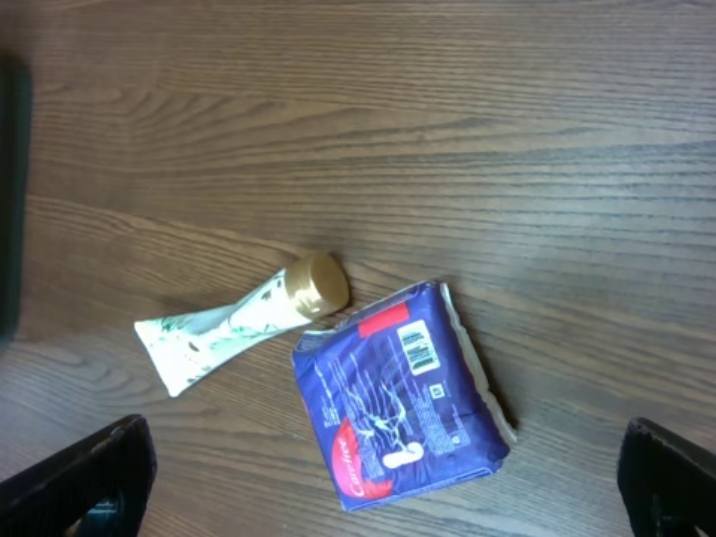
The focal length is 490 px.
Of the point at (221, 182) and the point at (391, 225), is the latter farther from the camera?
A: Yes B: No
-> B
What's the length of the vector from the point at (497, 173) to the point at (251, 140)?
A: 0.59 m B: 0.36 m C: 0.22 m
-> C
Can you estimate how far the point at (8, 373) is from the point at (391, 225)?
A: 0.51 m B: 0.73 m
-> A
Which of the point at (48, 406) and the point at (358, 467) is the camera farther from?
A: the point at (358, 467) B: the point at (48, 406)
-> B
